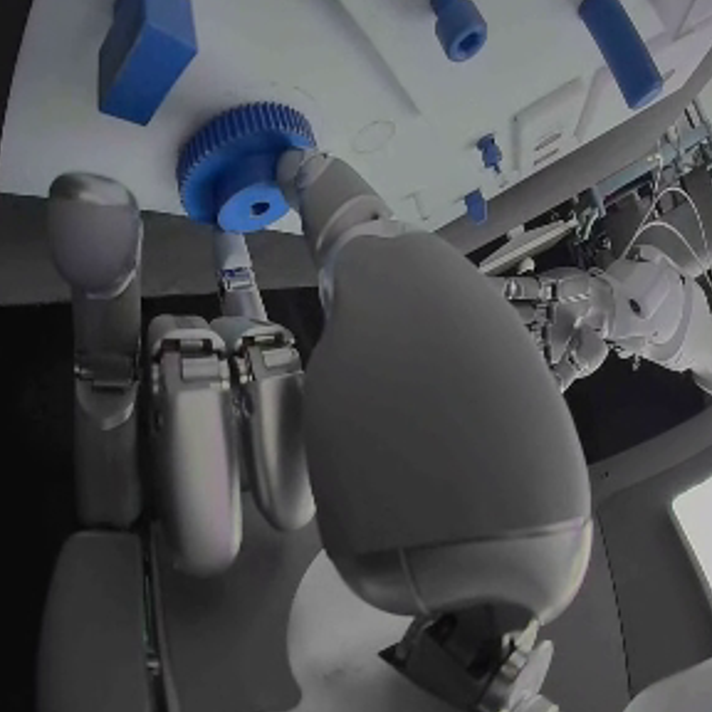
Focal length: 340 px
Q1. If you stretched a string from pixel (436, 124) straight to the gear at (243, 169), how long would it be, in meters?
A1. approximately 0.106 m

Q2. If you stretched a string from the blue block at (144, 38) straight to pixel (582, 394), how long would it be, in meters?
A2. approximately 3.185 m

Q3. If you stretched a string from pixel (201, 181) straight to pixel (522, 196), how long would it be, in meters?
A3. approximately 0.450 m

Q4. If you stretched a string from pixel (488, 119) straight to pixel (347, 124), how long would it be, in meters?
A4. approximately 0.099 m

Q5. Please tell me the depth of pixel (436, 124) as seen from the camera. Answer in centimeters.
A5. approximately 15.3 cm

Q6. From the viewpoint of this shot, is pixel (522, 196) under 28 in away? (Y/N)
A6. Y

